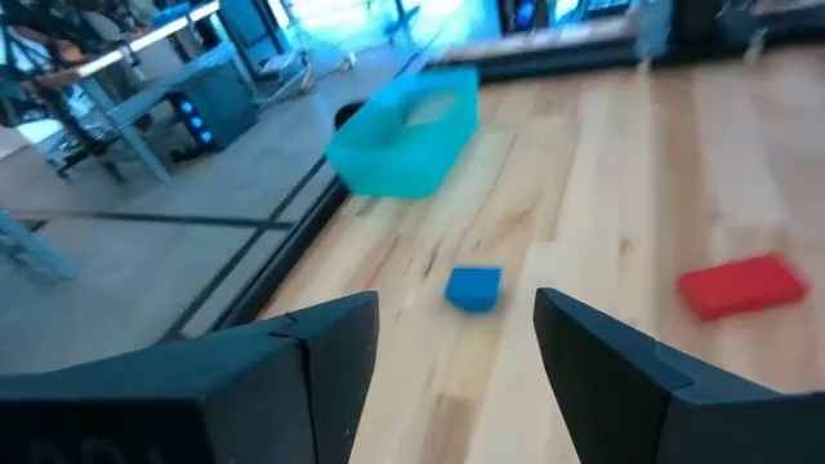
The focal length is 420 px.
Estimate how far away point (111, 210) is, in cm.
305.6
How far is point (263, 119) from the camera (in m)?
3.641
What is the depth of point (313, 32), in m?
4.805
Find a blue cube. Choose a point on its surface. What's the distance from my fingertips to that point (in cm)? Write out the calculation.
Where the fingertips would meet: at (455, 309), depth ≈ 11.0 cm
Blue cube: at (476, 286), depth ≈ 31.0 cm
Forward = object depth − fingertip depth = 31.0 − 11.0 = 20.0 cm
Right of the fingertips ≈ 3.4 cm
Down from the fingertips ≈ 1.8 cm
Total distance = √(forward² + right² + down²) = √(20.0² + 3.4² + 1.8²) = 20.4 cm
